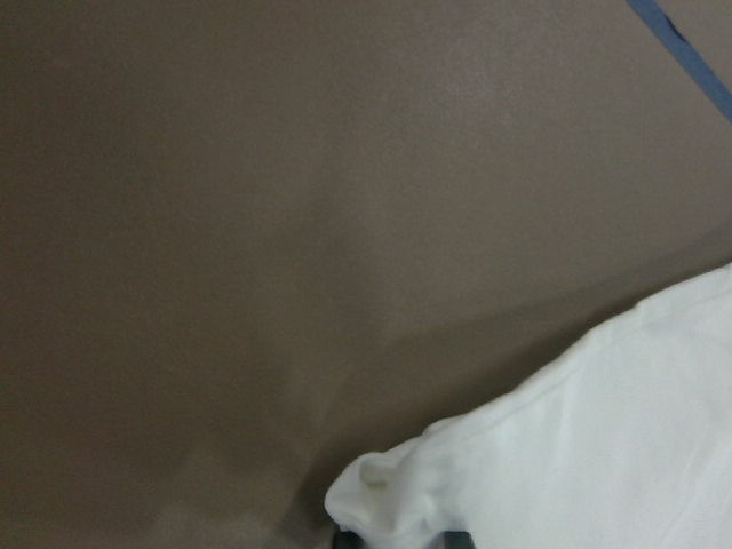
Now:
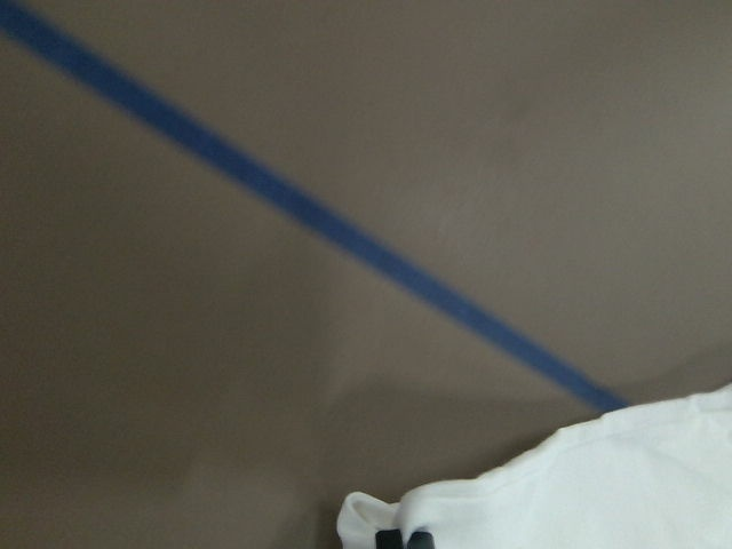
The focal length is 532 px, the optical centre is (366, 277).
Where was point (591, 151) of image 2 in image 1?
out of view
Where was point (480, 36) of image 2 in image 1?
out of view
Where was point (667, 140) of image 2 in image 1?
out of view
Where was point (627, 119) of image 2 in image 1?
out of view
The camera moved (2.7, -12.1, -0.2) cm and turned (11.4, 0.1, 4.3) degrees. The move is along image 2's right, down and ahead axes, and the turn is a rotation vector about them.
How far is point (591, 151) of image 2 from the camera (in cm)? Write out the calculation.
Match in image 1: out of view, so can't triangulate
Depth by eye ≈ 24.4 cm
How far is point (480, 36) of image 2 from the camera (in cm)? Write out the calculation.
Match in image 1: out of view, so can't triangulate
Depth by eye ≈ 22.3 cm
